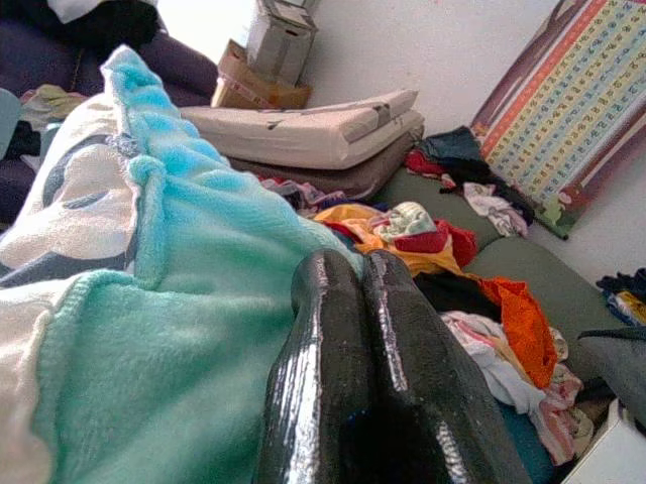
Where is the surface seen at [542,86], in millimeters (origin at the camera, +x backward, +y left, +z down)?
(-1426, -762, -537)

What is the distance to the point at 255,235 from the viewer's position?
121mm

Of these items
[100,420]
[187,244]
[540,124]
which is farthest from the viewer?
[540,124]

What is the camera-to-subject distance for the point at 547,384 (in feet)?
2.578

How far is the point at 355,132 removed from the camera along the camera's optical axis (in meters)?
1.323

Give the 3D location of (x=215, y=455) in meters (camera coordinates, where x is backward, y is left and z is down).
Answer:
(-0.073, 0.020, 0.039)

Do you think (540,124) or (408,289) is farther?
(540,124)

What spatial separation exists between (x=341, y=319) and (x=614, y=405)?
883 mm

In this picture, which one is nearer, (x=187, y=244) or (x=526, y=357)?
(x=187, y=244)

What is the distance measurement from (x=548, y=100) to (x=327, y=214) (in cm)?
93.6

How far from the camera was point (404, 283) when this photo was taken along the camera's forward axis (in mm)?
82

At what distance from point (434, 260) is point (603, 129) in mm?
860

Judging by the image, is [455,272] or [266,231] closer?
[266,231]

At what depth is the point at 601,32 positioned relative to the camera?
1299 mm

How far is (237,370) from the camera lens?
0.088 m

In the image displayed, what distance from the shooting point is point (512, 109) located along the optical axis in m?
1.495

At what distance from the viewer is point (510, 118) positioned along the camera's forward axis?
1497 mm

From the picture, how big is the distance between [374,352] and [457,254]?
1.014 m

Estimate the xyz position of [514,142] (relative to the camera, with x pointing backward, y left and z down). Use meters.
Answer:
(-1.477, -0.685, -0.351)

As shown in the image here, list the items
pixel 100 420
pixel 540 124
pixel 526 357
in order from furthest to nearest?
1. pixel 540 124
2. pixel 526 357
3. pixel 100 420

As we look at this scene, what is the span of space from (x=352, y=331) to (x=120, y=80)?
0.565ft

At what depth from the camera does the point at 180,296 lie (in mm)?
95

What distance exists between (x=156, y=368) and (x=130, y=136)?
0.107 m
